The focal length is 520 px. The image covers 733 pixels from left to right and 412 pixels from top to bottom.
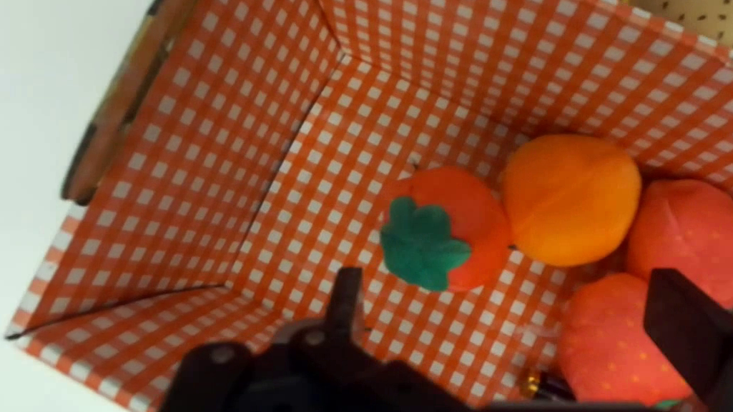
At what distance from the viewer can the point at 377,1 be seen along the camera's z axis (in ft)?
0.69

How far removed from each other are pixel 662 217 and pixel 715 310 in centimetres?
8.3

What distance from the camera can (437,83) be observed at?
0.25 metres

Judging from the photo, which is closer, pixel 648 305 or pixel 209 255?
pixel 648 305

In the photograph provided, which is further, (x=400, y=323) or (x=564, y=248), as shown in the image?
(x=400, y=323)

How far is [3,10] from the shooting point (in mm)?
314

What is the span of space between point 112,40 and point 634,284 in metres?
0.29

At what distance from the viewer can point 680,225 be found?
0.632 feet

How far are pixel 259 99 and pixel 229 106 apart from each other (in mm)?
18

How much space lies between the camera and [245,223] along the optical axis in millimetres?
259

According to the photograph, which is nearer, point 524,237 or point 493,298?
point 524,237

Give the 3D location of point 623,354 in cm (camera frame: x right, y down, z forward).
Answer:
(9.5, 5.5, 18.8)

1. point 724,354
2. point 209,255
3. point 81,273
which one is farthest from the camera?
point 209,255

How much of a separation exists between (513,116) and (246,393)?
7.19 inches

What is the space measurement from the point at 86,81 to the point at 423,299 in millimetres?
225

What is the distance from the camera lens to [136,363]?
6.96 inches

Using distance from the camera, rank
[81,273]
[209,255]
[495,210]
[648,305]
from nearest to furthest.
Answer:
[648,305] → [81,273] → [495,210] → [209,255]

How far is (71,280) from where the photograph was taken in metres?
0.18

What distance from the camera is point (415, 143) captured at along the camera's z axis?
25.6 centimetres

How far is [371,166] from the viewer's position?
25.8cm

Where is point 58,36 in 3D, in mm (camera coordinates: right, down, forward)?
(-172, -95, 309)

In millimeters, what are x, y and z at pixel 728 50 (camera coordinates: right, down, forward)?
(111, -48, 155)

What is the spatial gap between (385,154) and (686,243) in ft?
0.45
